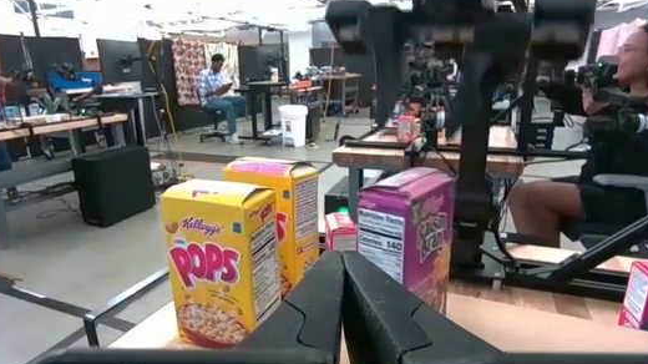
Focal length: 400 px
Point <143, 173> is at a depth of 11.8 ft.
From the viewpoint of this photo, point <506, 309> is 1.2 ft away.
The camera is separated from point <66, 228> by 10.8 ft.
